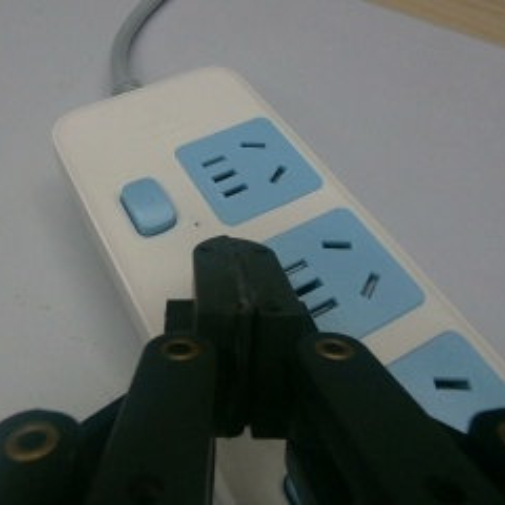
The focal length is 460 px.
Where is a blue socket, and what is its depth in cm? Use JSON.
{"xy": [344, 272], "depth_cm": 11.6}
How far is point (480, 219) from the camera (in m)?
0.163
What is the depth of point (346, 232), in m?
0.123
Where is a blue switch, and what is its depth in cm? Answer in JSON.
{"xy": [150, 207], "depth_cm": 12.5}
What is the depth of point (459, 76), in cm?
20.8
